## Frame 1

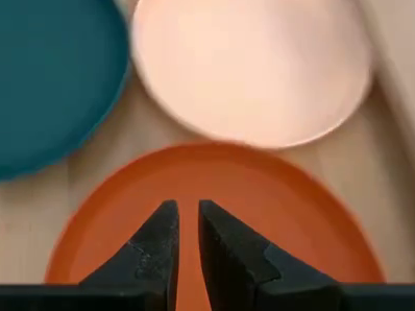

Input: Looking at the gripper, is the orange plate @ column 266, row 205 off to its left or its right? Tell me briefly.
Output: The orange plate @ column 266, row 205? right.
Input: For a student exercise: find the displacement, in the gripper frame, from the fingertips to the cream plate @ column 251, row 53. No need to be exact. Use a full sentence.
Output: I'd say 2 inches to the right, 1 inch up and 7 inches forward.
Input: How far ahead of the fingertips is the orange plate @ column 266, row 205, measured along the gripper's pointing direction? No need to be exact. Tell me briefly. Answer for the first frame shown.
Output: Around 4 inches to go.
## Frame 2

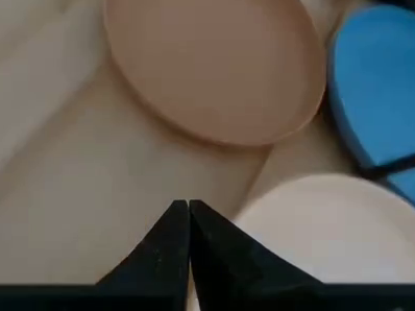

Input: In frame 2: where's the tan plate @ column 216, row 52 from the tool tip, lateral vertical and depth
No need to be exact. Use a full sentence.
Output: The tan plate @ column 216, row 52 is 1 inch to the right, 2 inches up and 7 inches forward.
